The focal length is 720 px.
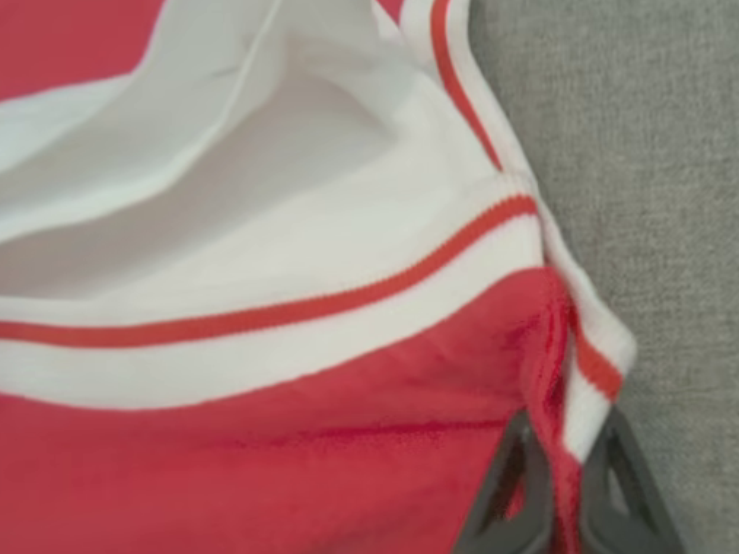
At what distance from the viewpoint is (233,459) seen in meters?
0.13

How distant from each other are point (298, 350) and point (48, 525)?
5.7 cm

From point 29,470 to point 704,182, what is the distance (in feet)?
0.45

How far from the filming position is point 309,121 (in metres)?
0.14

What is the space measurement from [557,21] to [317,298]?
0.08 m

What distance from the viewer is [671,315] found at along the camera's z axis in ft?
0.38

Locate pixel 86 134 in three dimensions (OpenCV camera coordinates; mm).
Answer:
(-50, -25, 148)

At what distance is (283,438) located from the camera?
128mm

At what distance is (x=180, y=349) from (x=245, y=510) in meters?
0.03

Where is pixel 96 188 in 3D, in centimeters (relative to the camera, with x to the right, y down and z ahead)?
(-4.9, -1.6, 15.1)

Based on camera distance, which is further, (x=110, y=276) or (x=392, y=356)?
(x=110, y=276)

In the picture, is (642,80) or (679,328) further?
(642,80)

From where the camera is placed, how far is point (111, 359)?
145mm

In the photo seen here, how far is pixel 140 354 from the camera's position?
5.60 inches

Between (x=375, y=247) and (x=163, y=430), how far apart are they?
5.0 cm

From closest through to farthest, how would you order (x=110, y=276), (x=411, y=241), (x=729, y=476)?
1. (x=729, y=476)
2. (x=411, y=241)
3. (x=110, y=276)

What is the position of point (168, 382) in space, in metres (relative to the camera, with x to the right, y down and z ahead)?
(-0.035, 0.019, 0.137)

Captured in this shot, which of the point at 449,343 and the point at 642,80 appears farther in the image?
the point at 642,80

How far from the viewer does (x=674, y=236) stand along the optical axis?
12.3 centimetres

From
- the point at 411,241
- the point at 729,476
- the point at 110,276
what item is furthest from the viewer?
the point at 110,276

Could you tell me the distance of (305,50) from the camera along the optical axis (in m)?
0.14

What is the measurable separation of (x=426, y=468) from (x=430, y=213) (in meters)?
0.04

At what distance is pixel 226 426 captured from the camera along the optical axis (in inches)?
5.16
